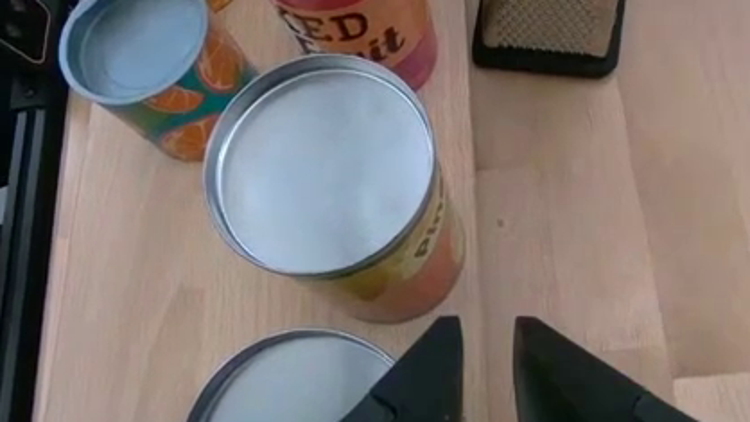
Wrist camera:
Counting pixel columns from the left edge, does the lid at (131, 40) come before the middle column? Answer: Yes.
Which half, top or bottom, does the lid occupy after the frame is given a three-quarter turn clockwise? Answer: Bottom.
